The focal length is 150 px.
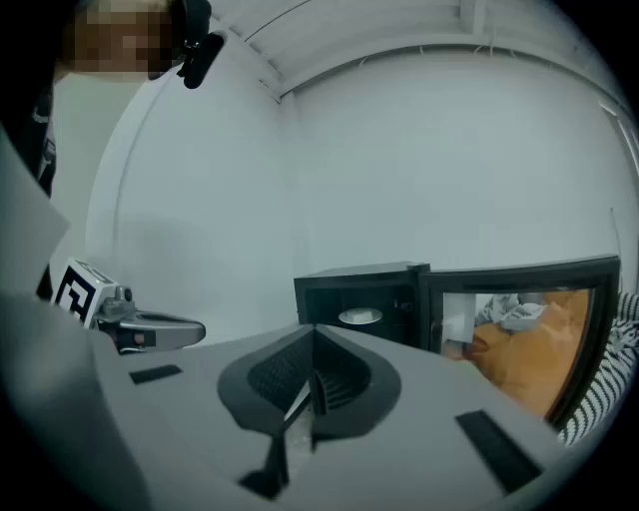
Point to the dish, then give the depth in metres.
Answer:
(360, 317), 0.481 metres

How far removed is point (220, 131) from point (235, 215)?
0.519m

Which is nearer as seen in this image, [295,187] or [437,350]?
[437,350]

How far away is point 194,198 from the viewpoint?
522 mm

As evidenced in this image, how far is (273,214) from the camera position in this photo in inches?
36.53

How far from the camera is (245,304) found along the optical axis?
679mm

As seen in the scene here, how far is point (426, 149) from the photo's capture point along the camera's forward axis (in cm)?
69.1

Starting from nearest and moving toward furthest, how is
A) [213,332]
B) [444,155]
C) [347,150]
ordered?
[213,332], [444,155], [347,150]

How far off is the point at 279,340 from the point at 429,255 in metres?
0.884

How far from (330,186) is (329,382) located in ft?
3.333

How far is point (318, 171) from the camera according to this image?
983 millimetres

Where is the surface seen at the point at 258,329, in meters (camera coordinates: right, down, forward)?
(-0.324, 0.404, 0.709)

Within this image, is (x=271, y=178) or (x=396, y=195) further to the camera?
(x=271, y=178)

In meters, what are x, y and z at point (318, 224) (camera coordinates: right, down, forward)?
(-0.011, -0.191, 0.977)

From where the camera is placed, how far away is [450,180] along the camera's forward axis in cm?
64.6

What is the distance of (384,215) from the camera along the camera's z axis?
31.96 inches

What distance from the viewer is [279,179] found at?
101.0 centimetres

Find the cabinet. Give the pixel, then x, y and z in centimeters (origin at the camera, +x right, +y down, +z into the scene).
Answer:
(344, 284), at (7.0, 8.9, 41.2)

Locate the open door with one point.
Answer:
[519, 329]

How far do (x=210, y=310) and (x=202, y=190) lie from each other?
0.537 meters
